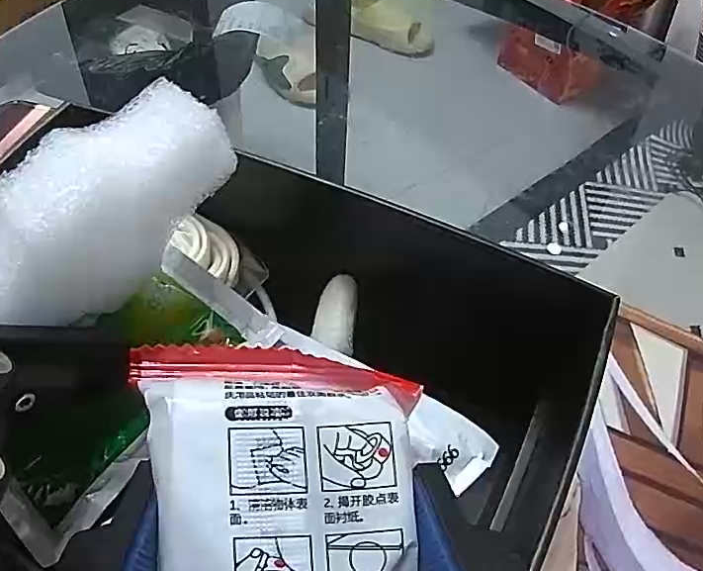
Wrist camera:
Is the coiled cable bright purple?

No, the coiled cable is white.

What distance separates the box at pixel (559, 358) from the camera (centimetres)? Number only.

15.3

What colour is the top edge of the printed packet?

Red

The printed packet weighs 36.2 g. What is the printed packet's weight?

36.2 g

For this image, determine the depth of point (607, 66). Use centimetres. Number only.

41.5

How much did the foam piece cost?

I can't tell the foam's price from the photo.

